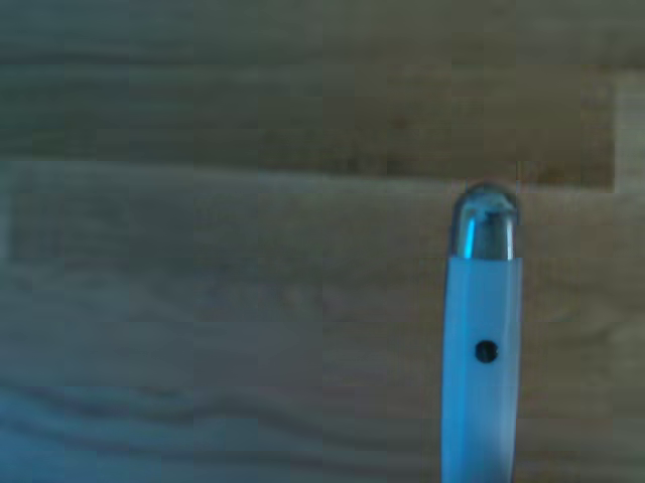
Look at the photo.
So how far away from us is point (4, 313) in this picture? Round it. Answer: 10 in.
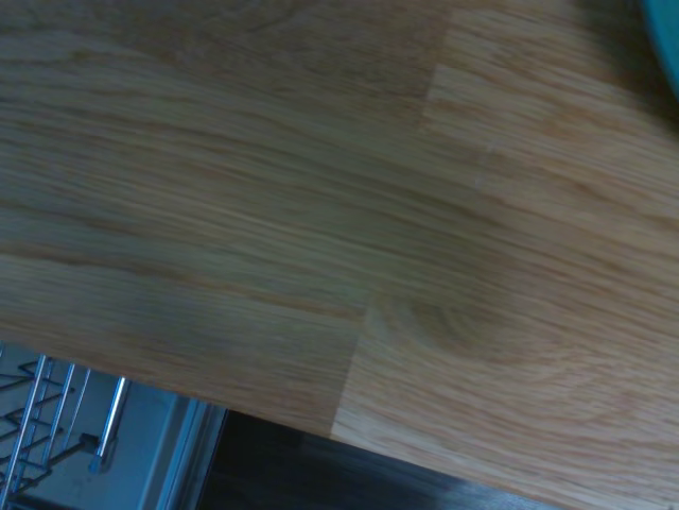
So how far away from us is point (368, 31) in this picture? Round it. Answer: 9 in.
